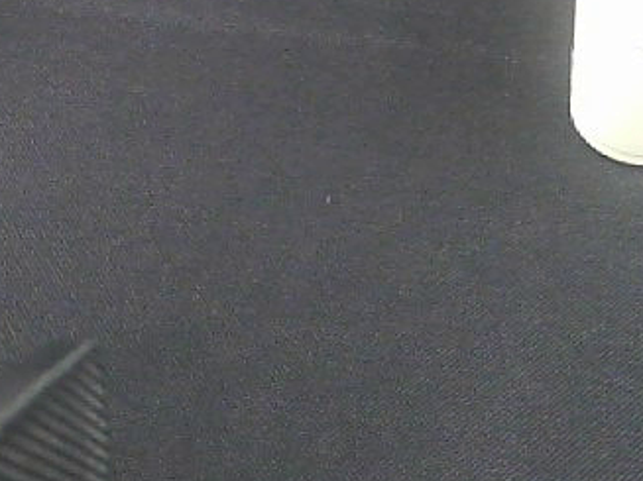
Prompt: Along the viewing direction, how far away is the spot at (x=522, y=101) in inches? A rough figure will do. Answer in a sentence.
Response: From the lens, the spot at (x=522, y=101) is about 18 inches away.

Prompt: Range to the spot at (x=508, y=413) in inches? A rough figure will do. Answer in a sentence.
Response: In camera coordinates, the spot at (x=508, y=413) has a depth of 15 inches.

Prompt: The spot at (x=508, y=413) is how far from the spot at (x=522, y=101) in inches? A rough figure will do. Answer in a sentence.
Response: The actual distance between the spot at (x=522, y=101) and the spot at (x=508, y=413) is close to 6 inches.

Prompt: Depth of the spot at (x=52, y=320) from the viewer in inches? A rough figure will do. Tell me briefly.
Response: The spot at (x=52, y=320) is at a depth of 17 inches.

